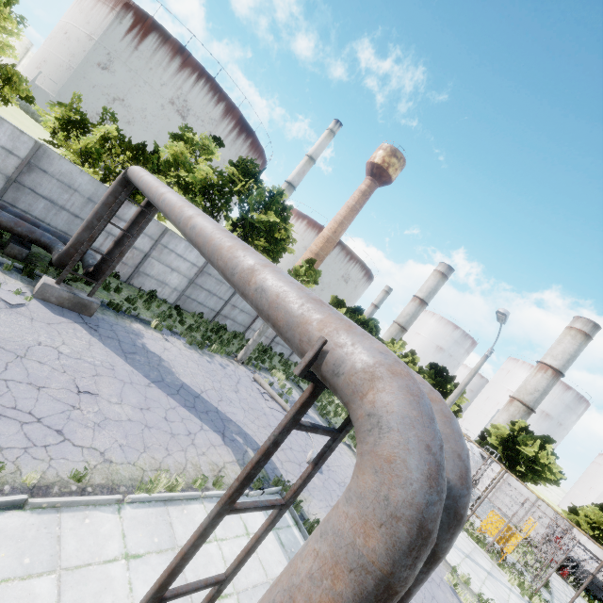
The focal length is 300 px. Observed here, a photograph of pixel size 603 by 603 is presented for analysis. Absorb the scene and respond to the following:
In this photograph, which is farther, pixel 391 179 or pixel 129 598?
pixel 391 179

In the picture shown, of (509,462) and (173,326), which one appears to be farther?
(509,462)

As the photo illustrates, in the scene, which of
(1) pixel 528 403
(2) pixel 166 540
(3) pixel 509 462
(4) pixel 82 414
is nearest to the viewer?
(2) pixel 166 540

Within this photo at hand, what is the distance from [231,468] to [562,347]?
89.6 metres

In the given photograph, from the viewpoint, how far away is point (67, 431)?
251 inches

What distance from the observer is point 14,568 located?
13.4 feet

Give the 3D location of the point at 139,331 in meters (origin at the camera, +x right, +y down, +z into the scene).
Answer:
(-6.70, 1.23, 12.49)

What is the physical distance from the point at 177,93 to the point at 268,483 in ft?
257

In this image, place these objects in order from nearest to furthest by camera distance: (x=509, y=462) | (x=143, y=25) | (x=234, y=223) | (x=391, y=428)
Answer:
(x=391, y=428) → (x=234, y=223) → (x=509, y=462) → (x=143, y=25)

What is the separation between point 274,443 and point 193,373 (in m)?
10.7

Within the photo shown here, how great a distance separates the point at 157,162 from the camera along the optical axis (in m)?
16.5

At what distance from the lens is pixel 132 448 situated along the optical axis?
279 inches

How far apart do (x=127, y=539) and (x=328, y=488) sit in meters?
8.16

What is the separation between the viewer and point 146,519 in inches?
231

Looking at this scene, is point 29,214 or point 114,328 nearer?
point 114,328

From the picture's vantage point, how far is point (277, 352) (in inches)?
1003

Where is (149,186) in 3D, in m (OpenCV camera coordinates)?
(-3.75, -2.85, 7.44)

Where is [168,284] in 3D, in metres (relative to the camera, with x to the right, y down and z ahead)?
(-7.74, -1.01, 17.50)

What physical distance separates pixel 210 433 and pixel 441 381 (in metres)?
37.4

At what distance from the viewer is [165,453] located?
25.1 ft

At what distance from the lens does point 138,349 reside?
11203mm

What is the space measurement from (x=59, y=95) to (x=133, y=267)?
7137cm

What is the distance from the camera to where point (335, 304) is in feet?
105
